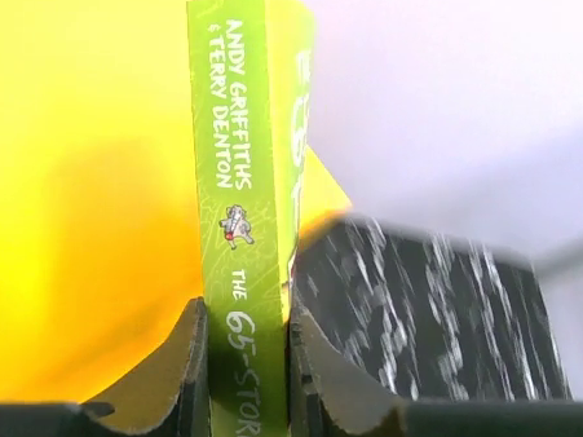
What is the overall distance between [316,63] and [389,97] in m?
0.107

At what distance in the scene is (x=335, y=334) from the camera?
69.8cm

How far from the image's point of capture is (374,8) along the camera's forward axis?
1.617 ft

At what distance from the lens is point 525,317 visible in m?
0.905

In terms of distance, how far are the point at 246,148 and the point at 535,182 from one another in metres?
0.774

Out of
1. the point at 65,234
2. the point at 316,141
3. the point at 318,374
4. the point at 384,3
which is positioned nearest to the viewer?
the point at 318,374

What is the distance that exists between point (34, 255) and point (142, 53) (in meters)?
0.151

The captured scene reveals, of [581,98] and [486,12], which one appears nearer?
[486,12]

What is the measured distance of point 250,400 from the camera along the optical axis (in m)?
0.122

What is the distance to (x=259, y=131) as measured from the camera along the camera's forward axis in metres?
0.114

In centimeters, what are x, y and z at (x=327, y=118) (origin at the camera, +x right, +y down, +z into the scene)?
(4.4, -12.3, 63.0)

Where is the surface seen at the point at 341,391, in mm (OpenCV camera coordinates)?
(8, 27, 79)

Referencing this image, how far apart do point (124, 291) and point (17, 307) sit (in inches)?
1.75

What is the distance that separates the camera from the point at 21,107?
0.238 metres

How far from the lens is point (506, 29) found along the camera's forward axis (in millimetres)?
525

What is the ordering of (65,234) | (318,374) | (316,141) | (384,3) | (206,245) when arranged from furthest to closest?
(316,141), (384,3), (65,234), (206,245), (318,374)

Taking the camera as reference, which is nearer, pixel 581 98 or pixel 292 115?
pixel 292 115

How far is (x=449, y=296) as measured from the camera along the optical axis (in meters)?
0.838

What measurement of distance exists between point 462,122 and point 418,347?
332 mm

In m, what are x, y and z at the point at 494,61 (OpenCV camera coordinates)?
(0.219, -0.169, 0.563)

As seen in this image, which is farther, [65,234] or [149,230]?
[149,230]

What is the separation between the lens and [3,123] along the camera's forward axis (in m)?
0.229

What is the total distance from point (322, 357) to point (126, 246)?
6.31 inches
